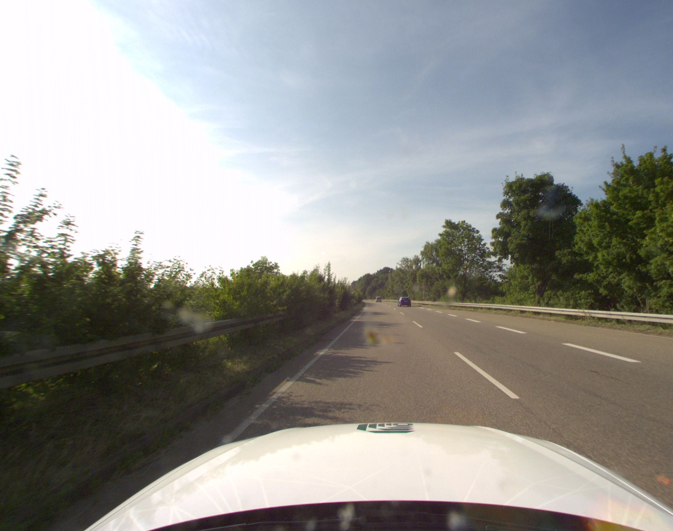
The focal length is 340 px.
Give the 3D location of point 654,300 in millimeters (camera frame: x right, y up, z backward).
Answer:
(15366, -1626, -14524)

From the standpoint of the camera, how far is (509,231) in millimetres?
24962

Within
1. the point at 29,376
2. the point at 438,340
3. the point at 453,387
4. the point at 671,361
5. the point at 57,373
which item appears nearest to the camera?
the point at 29,376

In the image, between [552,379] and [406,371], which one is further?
[406,371]

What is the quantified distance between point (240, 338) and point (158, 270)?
12.3ft

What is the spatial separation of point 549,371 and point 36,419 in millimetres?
7672

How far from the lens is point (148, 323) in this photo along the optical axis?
4.86 metres

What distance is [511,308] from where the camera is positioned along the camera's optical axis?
25102 millimetres

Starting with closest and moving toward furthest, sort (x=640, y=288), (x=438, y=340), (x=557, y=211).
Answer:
(x=438, y=340), (x=640, y=288), (x=557, y=211)

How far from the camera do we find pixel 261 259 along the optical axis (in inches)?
2826

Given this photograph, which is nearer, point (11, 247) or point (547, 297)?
point (11, 247)

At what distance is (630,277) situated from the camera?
1629 centimetres

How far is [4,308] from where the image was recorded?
329 centimetres

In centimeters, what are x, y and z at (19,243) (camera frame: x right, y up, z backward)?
(-308, 19, -386)

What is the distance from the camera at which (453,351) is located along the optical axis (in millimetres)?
8872

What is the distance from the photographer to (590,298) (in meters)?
20.4

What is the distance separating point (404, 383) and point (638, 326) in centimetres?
1289

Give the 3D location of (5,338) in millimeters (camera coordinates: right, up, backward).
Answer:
(-2776, -632, -3272)

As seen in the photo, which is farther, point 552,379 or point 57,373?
point 552,379

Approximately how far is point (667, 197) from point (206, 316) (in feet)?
65.1

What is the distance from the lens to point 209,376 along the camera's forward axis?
584cm

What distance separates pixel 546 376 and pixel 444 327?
10415 millimetres

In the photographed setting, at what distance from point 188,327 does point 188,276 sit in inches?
36.6
